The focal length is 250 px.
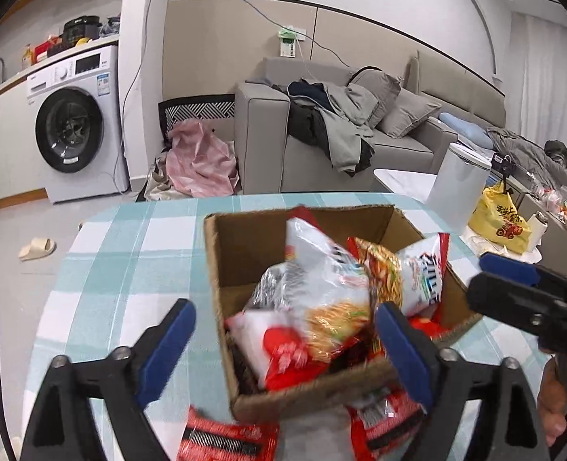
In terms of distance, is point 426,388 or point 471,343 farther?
point 471,343

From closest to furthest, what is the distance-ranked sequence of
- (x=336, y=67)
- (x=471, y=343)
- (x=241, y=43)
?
(x=471, y=343) < (x=241, y=43) < (x=336, y=67)

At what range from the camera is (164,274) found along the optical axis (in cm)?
27.6

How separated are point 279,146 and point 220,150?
61.7 centimetres

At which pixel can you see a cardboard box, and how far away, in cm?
[228, 263], 24.2 cm

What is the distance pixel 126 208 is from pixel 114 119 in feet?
3.160

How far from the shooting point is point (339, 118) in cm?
114.1

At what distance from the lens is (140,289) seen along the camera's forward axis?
0.826 ft

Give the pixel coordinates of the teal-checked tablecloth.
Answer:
[103, 271]

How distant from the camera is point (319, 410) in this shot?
0.545ft

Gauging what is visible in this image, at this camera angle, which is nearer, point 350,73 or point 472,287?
point 472,287

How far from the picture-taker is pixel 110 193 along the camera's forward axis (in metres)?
1.167

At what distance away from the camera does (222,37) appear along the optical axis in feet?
4.122

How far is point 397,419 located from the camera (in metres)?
0.142

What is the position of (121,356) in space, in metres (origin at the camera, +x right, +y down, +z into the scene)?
(-0.053, 0.041, 0.061)

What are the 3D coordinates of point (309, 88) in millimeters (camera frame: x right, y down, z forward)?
(146, -809, 1252)

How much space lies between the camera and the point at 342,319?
13.8 centimetres

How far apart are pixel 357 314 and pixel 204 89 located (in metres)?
1.779

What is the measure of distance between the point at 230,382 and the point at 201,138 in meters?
1.627

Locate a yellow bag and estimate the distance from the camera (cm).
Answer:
(499, 223), 53.8 cm
